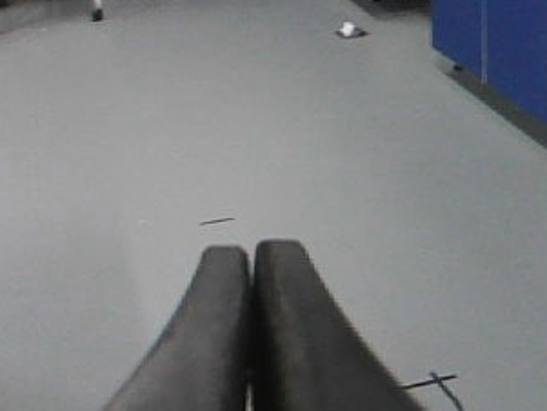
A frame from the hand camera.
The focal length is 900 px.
The depth of point 429,195 is 2.3 meters.
Between point 39,93 and point 387,210, the more distant from the lens is point 39,93.
Relative to the camera, point 455,42 sits at a depth of 2.9 meters.
Point 460,108 has a depth from the camera of 2.8 meters.
From the camera's viewpoint, the farther of point 11,195 and point 395,390 is point 11,195.
The straight-line distance between point 387,210 and point 460,108 is 0.7 meters.
